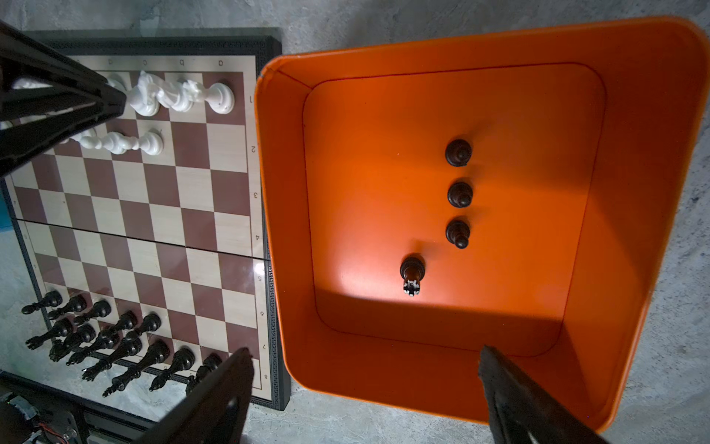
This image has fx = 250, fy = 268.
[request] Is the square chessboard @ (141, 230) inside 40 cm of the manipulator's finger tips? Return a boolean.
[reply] true
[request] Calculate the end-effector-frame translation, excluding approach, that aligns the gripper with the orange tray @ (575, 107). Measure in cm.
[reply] 12.1 cm right and 7.7 cm up
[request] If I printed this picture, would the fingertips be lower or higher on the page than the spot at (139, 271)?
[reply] lower
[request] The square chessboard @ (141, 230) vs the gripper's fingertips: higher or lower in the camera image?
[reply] higher
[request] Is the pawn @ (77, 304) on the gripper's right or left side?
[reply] left
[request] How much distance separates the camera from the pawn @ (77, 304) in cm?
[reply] 24.7 cm
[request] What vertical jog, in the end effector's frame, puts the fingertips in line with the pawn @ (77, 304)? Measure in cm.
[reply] 9.4 cm down
